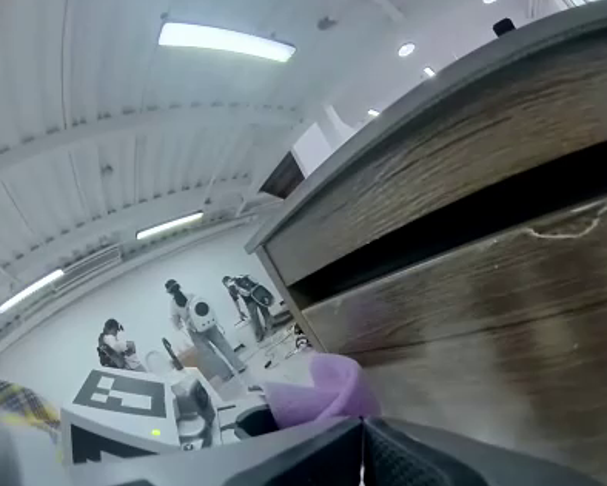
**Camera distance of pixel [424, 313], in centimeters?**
15.3 cm

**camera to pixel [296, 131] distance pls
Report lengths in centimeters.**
370.7 cm

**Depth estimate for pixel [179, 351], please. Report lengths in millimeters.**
4055 mm

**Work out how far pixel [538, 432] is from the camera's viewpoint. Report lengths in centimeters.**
8.9 cm

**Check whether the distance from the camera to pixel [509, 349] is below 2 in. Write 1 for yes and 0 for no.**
0

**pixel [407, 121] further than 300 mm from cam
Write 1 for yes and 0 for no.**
0

